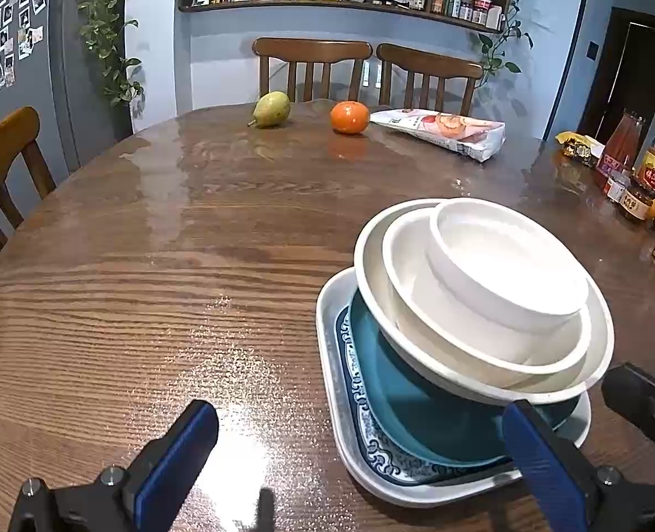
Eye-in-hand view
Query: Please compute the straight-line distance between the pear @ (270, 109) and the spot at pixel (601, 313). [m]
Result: 0.498
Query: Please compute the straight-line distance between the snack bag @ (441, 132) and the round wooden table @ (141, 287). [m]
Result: 0.439
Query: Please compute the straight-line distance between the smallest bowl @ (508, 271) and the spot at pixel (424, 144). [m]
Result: 0.391
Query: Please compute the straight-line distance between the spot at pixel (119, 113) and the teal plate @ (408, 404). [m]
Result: 1.518
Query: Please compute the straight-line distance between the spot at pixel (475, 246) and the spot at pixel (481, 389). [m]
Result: 0.086
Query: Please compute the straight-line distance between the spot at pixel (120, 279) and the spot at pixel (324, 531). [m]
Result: 0.224
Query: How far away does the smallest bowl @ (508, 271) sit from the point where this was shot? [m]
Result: 0.160
